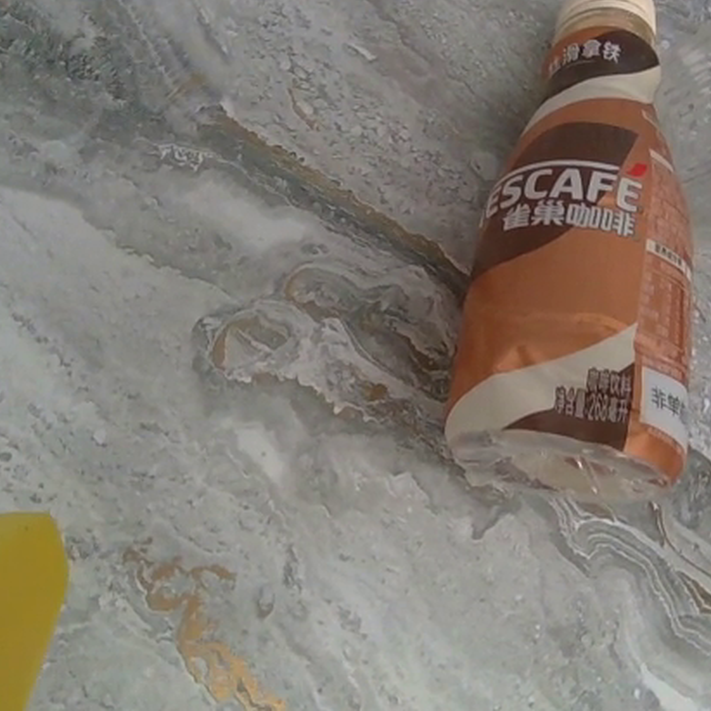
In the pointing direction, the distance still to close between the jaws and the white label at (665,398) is 5.9 cm.
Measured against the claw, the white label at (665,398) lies right.
